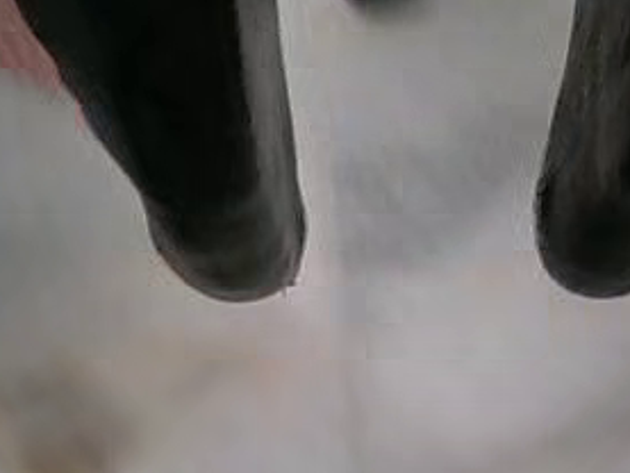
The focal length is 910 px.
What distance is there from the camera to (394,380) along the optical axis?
2.021ft

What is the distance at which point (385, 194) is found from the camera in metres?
0.613

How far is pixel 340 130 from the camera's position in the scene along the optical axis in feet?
2.027

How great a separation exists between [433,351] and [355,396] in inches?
2.42

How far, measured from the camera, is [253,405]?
62.5 cm

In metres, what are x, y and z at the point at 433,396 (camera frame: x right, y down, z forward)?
(0.080, 0.109, 0.613)

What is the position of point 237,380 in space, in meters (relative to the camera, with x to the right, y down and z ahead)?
(-0.053, 0.099, 0.625)

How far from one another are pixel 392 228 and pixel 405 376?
0.101m

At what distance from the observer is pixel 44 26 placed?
0.068 meters

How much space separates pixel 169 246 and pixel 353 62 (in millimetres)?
535

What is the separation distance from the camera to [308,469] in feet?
2.046

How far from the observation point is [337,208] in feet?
2.026

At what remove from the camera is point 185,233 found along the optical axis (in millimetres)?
87

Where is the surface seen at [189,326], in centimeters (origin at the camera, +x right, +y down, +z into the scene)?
(-8.4, 6.1, 62.7)

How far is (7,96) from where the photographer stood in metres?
0.655
